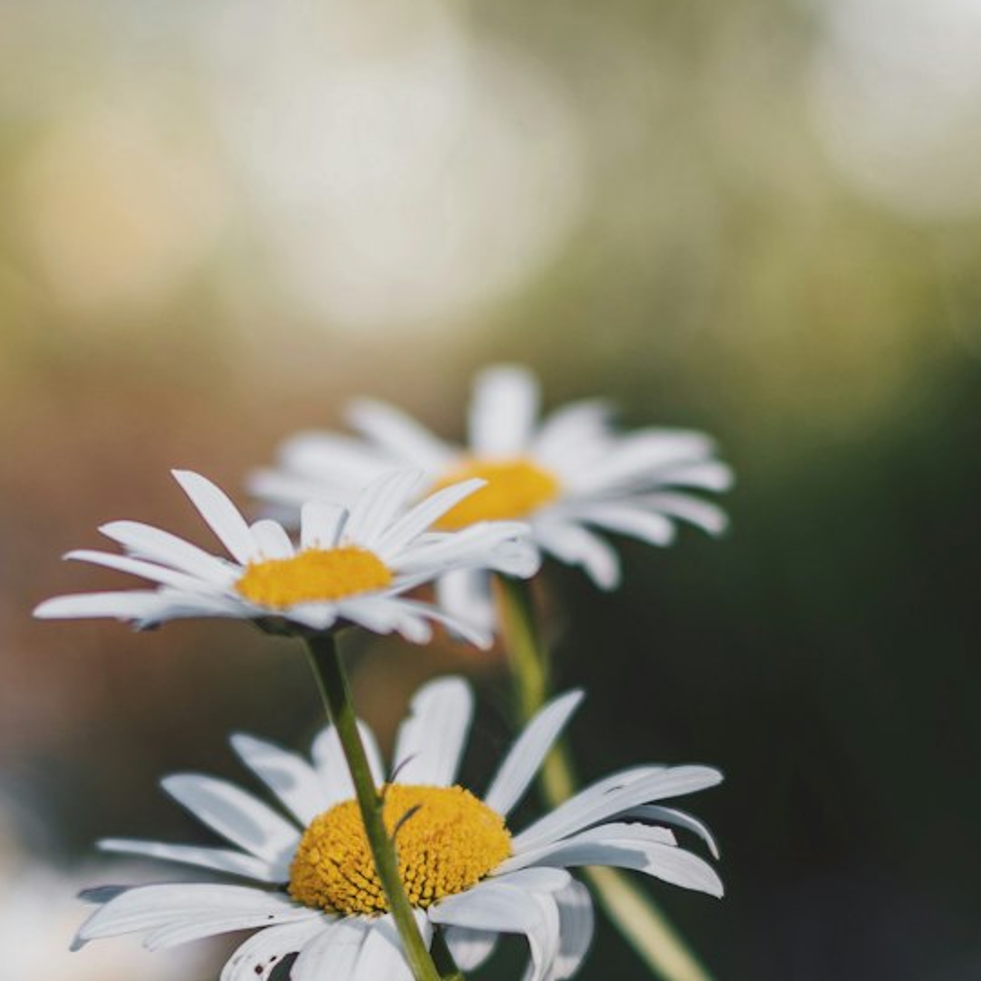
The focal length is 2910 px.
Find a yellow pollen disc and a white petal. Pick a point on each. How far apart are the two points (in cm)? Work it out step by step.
Yellow pollen disc: at (419, 849), depth: about 23.1 cm
White petal: at (180, 913), depth: about 22.8 cm
Gap in the image plane: about 1.9 cm
Depth gap = 23.1 - 22.8 = 0.3 cm
Distance = sqrt(gap in the image plane^2 + depth gap^2) = sqrt(1.9^2 + 0.3^2) = 1.9 cm
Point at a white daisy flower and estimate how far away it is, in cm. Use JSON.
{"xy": [436, 853], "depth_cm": 23.0}
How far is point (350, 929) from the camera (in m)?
0.228
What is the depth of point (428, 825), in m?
0.234
